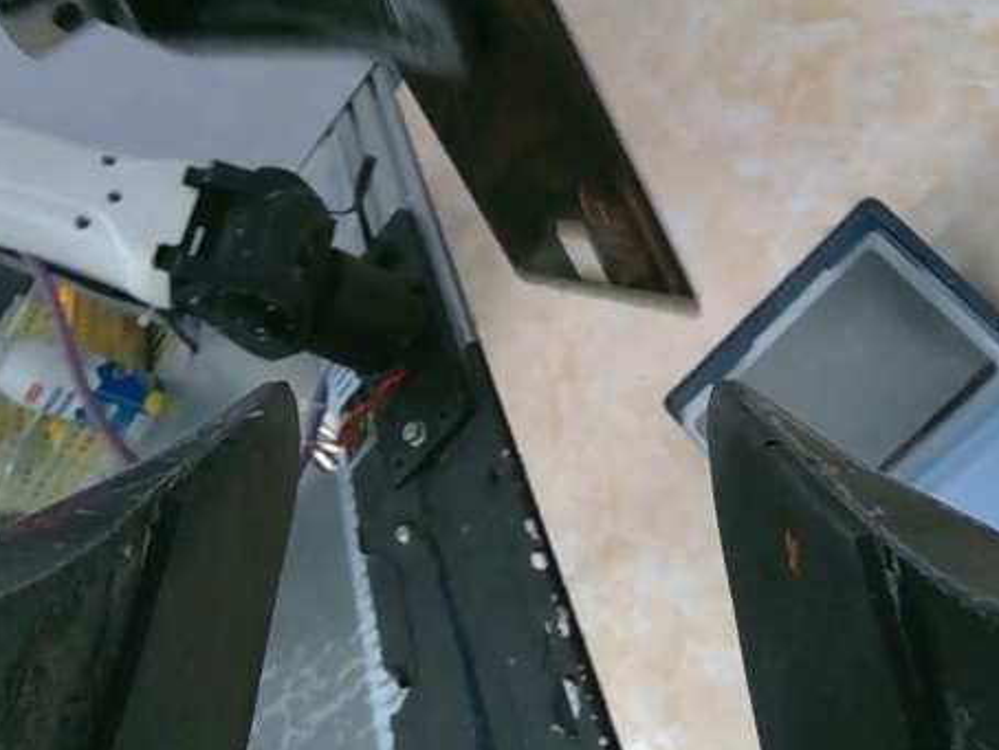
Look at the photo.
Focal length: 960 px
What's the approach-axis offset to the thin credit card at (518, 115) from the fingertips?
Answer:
4 cm
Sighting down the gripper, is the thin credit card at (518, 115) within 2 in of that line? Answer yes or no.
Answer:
Yes
